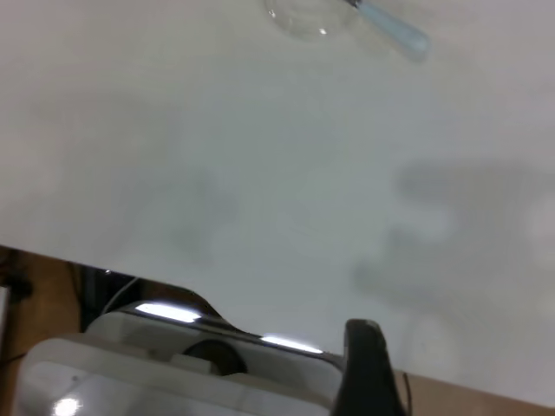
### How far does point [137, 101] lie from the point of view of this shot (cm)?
44 cm

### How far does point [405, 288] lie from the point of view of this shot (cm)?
41 cm

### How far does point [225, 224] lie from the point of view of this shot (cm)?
43 cm

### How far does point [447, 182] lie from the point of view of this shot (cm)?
40 cm

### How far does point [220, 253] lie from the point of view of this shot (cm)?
44 cm

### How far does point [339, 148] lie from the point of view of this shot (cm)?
41 cm

